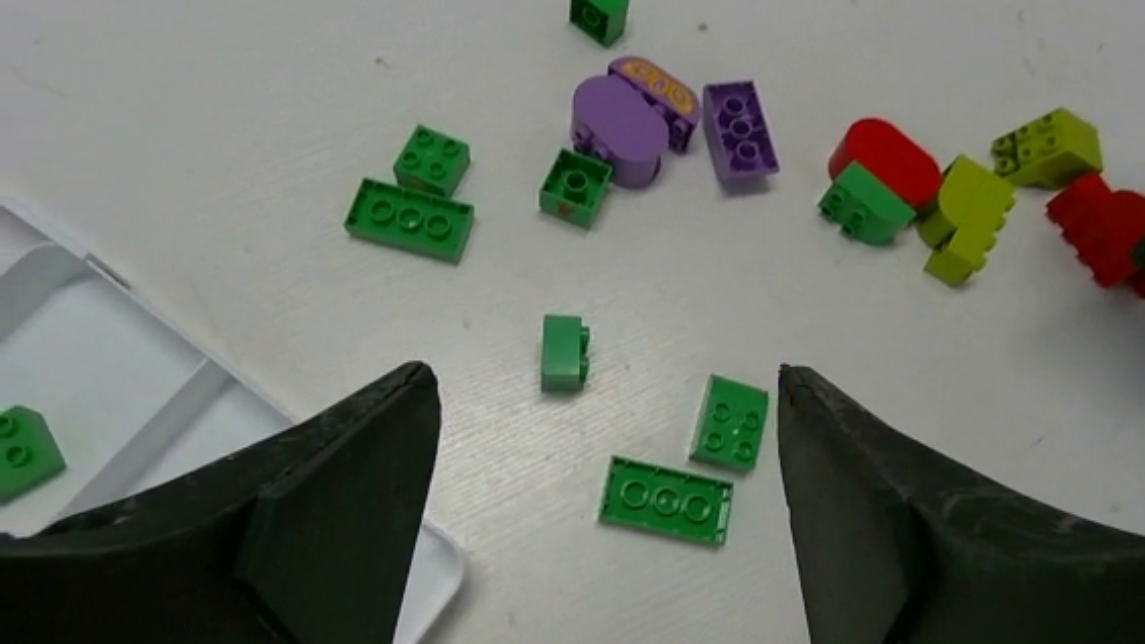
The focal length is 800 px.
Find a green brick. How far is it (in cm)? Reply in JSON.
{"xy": [645, 497], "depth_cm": 39.7}
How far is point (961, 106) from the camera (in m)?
0.527
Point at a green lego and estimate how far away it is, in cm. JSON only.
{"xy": [37, 466], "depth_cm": 36.2}
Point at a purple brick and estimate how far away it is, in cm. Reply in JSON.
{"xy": [740, 144], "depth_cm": 46.8}
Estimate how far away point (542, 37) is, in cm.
50.6
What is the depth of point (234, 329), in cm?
41.5
